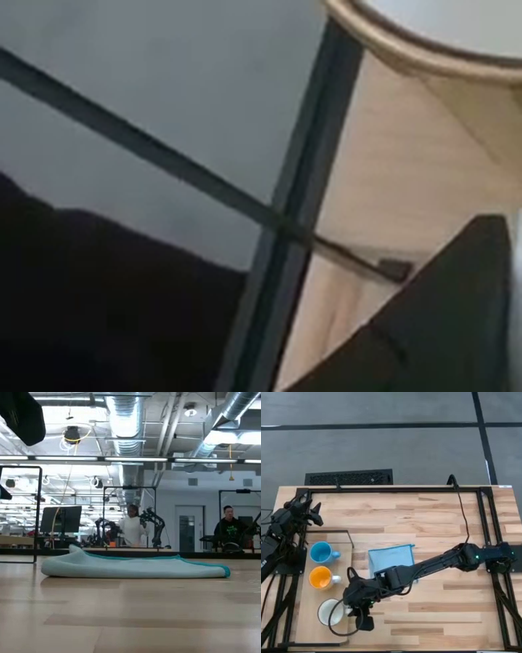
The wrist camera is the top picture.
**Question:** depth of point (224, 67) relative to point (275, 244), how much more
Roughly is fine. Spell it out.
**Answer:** One hundred twenty-five centimetres

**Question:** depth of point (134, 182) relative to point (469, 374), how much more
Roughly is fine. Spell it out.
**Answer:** One hundred fifty centimetres

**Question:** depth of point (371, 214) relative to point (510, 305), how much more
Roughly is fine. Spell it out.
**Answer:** Thirteen centimetres

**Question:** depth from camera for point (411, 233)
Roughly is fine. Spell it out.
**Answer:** Twenty-two centimetres

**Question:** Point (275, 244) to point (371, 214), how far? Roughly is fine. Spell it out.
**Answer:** Eight centimetres

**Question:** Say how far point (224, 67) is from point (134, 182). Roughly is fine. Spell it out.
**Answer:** Twenty-five centimetres

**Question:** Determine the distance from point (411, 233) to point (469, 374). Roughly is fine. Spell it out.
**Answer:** Fourteen centimetres

